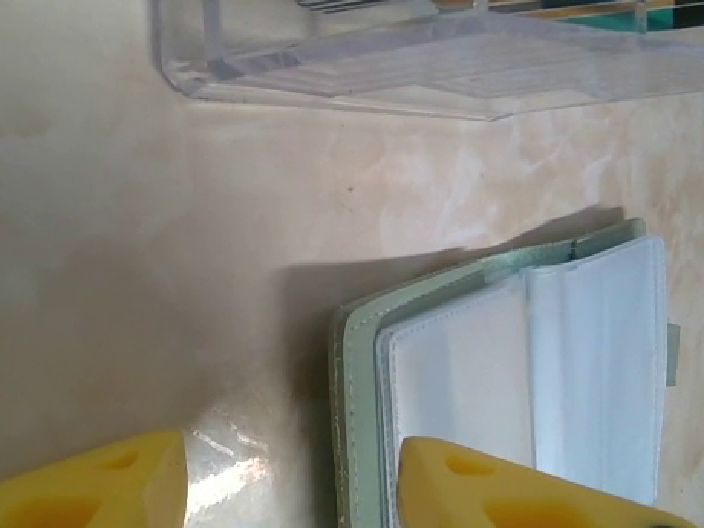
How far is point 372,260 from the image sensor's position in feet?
0.424

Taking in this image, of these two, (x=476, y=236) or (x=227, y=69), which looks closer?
(x=227, y=69)

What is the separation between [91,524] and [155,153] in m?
0.054

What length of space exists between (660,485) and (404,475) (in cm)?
21.8

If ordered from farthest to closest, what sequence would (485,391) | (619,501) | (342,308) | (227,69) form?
(485,391) → (342,308) → (227,69) → (619,501)

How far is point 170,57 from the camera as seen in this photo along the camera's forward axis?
0.092m

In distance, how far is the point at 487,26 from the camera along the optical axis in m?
0.073

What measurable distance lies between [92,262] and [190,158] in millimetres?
23

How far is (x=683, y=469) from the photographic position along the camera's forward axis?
0.932ft

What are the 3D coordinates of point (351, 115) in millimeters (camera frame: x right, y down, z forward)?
(0, -30, 122)

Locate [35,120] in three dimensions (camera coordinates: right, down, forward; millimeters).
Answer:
(-44, -20, 78)

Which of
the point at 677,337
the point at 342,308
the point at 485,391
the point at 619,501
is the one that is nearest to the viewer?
the point at 619,501

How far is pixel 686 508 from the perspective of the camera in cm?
29.3

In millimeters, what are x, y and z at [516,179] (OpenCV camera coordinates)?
(45, -23, 170)

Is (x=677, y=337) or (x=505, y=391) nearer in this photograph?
(x=505, y=391)

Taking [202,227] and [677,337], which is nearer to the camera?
[202,227]

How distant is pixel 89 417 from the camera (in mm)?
86

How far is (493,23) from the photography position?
0.073 meters

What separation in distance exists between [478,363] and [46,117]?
103 mm

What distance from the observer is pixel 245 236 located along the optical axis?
4.14 inches

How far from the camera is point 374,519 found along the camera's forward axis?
0.376 feet

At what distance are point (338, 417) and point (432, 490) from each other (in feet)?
0.138

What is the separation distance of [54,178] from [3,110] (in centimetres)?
1.1
